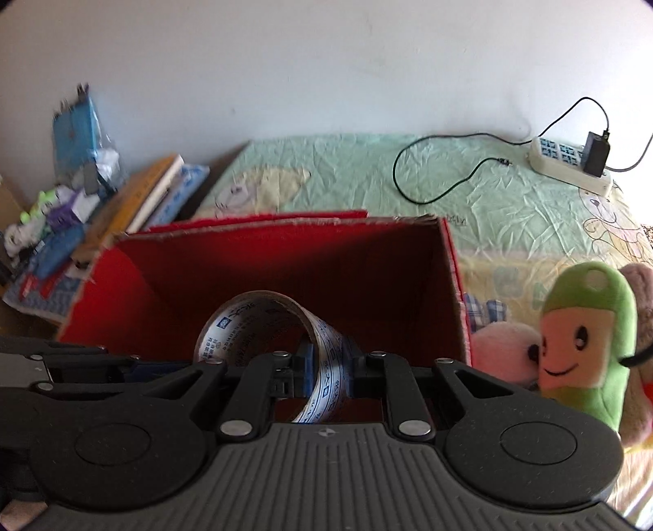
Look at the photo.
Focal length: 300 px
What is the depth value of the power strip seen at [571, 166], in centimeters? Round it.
Roughly 37 centimeters from the viewpoint.
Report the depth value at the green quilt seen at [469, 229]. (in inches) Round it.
Roughly 14 inches.
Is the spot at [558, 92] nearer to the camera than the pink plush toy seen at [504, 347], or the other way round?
The pink plush toy seen at [504, 347] is closest.
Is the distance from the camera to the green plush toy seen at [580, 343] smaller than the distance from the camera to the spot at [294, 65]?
Yes
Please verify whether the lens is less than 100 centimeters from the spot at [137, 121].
Yes
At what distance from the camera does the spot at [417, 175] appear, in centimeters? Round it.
About 44 centimeters from the camera.
